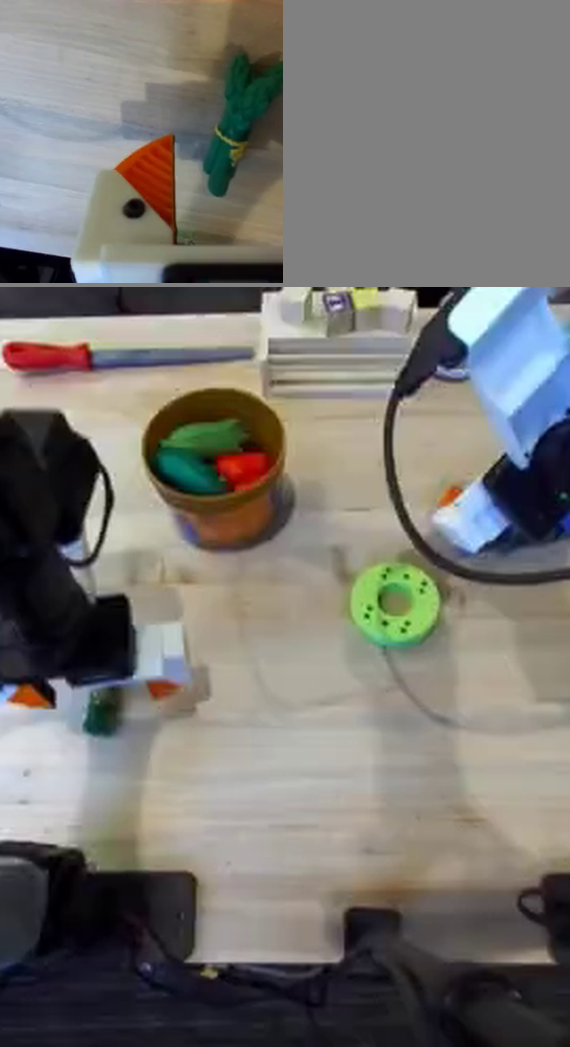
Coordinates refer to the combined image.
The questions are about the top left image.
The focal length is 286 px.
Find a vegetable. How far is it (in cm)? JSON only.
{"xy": [242, 121], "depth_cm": 17.2}
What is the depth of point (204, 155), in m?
0.223
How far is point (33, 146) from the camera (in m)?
0.231
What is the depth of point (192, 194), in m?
0.253
